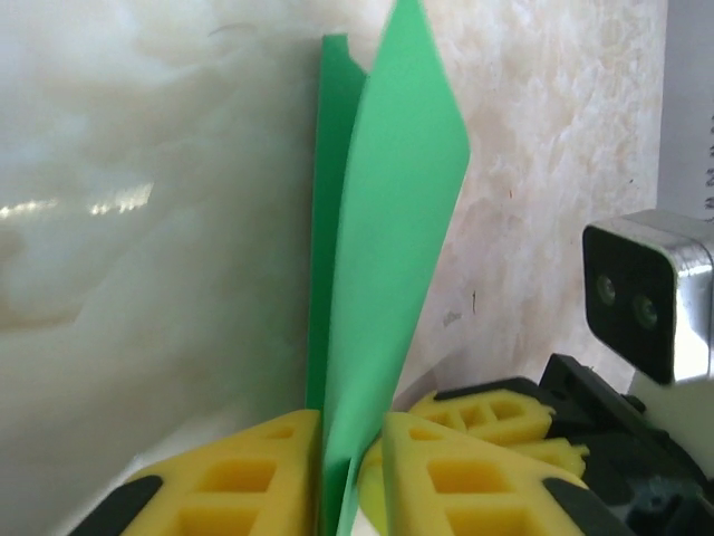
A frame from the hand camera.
i need the depth for pixel (209,448)
Answer:
That's 7.2 cm.
Depth estimate for pixel (165,428), please.
Answer:
Around 9.7 cm.
I wonder if pixel (599,39) is further away from the camera than pixel (640,336). True or false?
Answer:
True.
Say the depth of pixel (175,324).
Answer:
Its depth is about 9.6 cm.
